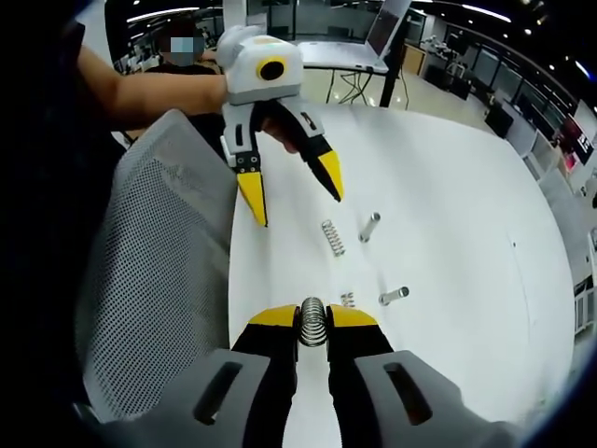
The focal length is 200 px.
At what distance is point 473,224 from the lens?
0.959ft

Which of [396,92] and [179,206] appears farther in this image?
[396,92]

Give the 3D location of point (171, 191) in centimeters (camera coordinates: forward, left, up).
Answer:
(21.4, 17.7, 3.9)

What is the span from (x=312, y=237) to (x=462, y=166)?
0.445m

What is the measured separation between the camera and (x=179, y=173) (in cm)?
22.9

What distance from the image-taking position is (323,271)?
25.3 cm

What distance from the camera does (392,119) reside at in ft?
1.532

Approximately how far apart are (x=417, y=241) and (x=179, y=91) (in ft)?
1.380

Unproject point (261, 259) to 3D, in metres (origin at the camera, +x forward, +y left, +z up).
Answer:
(0.261, 0.060, -0.052)

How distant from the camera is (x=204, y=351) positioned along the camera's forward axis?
0.189 meters

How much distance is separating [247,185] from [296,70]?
0.118 m

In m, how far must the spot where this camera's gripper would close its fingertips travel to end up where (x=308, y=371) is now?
0.129

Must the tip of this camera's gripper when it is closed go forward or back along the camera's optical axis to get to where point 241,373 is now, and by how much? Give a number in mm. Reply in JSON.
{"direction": "back", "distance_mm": 79}

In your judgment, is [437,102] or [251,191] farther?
[437,102]

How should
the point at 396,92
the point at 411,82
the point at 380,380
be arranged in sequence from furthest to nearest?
1. the point at 411,82
2. the point at 396,92
3. the point at 380,380

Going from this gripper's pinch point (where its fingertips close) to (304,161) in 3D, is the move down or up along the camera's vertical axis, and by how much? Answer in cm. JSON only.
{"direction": "up", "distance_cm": 12.5}

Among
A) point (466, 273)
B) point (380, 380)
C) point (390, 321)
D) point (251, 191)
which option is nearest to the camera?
point (380, 380)

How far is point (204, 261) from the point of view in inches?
10.07

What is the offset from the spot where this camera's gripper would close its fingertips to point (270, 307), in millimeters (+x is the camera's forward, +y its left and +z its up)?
(102, 49, -45)

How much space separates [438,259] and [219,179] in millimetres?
381

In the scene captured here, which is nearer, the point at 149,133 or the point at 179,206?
the point at 149,133

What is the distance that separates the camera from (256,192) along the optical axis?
0.163 metres

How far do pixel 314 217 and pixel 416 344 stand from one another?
0.779ft

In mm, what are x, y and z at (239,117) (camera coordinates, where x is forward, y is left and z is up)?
(165, 65, 102)

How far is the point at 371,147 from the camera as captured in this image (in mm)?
391

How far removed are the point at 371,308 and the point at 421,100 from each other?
351.9cm

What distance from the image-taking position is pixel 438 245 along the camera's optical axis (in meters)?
0.270
